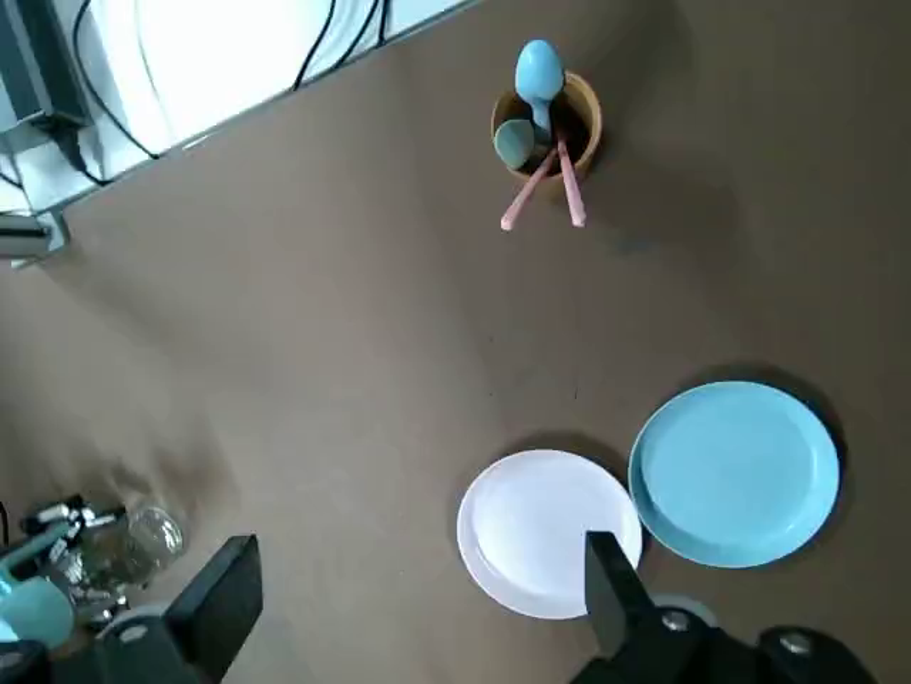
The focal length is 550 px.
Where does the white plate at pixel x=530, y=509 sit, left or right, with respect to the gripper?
right
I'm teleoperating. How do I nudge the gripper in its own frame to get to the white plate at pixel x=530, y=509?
8.2 centimetres right, then 16.2 centimetres down, then 39.6 centimetres forward.
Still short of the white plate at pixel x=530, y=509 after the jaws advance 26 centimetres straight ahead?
Yes.
